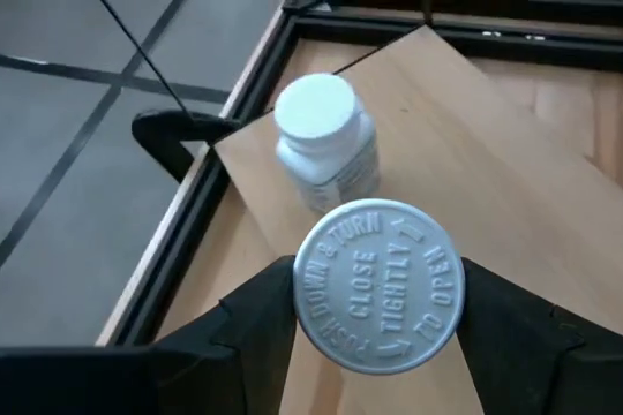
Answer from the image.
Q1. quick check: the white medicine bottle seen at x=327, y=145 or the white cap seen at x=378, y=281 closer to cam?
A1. The white cap

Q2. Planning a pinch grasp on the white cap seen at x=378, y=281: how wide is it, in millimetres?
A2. 42 millimetres

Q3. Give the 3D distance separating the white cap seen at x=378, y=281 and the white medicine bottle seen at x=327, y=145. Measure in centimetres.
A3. 9 centimetres

